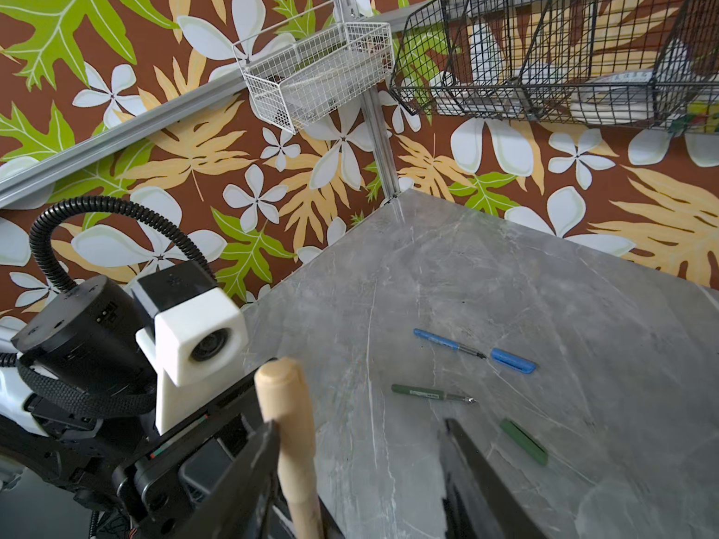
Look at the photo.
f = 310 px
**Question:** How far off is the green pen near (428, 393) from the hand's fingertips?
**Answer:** Around 402 mm to the green pen near (428, 393).

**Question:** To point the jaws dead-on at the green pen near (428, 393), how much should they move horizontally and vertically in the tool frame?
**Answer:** Go 107 mm to the right and 280 mm down.

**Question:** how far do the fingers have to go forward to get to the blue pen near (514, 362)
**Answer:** Around 280 mm to go.

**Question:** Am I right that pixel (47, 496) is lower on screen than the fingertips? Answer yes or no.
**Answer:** Yes.

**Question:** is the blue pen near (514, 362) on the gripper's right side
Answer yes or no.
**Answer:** yes

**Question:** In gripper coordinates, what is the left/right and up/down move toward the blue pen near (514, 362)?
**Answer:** To line the gripper up with the blue pen near (514, 362) in its own frame, it should move 229 mm to the right and 235 mm down.

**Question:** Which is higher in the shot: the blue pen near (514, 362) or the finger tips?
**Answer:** The blue pen near (514, 362) is higher in the shot.

